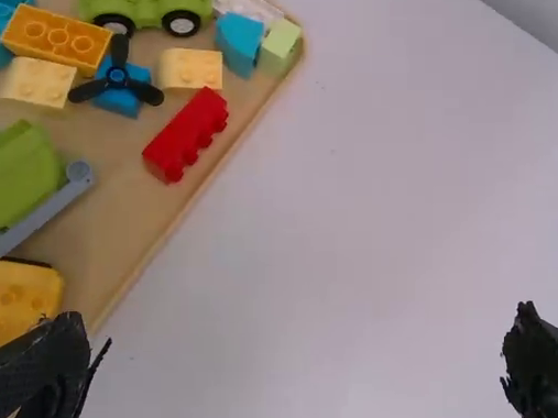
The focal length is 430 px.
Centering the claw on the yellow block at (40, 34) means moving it 17cm to the left and 4cm up.
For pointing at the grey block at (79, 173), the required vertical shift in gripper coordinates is down.
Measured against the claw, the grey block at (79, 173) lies left.
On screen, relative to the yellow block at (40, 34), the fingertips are lower.
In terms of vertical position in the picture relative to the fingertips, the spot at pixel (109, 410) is further down.
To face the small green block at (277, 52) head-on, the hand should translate 1cm to the left and 2cm up.
